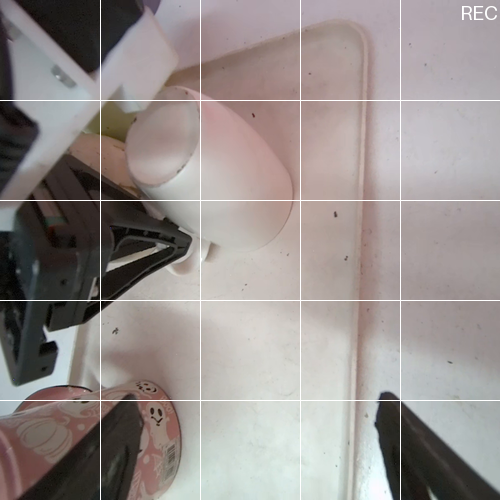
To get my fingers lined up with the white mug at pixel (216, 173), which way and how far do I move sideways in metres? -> Left 0.018 m.
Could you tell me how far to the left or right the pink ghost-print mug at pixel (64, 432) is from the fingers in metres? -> Left 0.109 m.
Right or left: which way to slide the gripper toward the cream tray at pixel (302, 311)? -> Right.
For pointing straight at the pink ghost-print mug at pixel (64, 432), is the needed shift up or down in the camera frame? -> Down.
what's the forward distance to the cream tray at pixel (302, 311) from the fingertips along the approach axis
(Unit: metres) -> About 0.098 m.
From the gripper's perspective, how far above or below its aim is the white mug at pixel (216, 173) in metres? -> Up 0.053 m.
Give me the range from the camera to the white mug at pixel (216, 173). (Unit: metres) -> About 0.152 m.
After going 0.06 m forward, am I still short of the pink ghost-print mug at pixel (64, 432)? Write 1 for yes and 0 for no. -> 0
